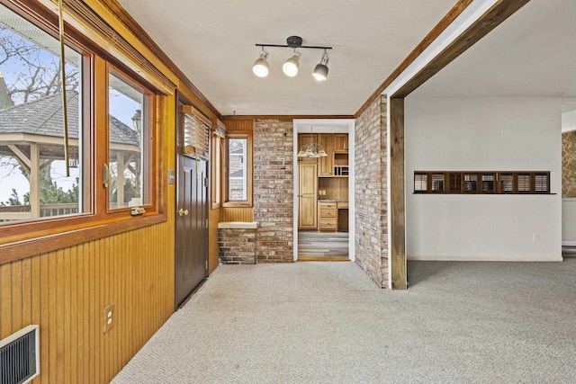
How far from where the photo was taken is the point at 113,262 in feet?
6.17

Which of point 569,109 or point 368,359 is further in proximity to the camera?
point 569,109

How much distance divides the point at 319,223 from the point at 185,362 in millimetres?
5990

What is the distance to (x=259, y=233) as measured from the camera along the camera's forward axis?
4.86 metres

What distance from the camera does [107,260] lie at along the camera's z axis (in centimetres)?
181

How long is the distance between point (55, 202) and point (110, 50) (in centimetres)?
97

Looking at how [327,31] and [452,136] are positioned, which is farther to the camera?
[452,136]

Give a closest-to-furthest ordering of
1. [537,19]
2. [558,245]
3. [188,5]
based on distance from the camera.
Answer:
[188,5], [537,19], [558,245]

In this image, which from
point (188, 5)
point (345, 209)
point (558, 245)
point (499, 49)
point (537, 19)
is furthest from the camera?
point (345, 209)

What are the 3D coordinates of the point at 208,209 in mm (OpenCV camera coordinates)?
(-1089, 234, 4078)

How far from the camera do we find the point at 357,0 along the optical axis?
185cm

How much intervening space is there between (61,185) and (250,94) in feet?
8.57

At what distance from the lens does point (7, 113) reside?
1.31 metres

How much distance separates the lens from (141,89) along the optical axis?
2.51m

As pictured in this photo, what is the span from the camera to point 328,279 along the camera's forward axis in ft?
12.8

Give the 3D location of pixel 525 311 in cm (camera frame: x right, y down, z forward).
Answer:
(227, 115, 286)

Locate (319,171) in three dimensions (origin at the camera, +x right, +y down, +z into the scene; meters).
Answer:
(0.85, -0.55, 7.98)

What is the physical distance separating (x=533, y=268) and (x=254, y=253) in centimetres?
411

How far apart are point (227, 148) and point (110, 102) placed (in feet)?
9.82

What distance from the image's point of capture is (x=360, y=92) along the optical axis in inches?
146

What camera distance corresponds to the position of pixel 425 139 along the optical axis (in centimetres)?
488

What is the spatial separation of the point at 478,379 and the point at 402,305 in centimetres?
115

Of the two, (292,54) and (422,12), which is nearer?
(422,12)
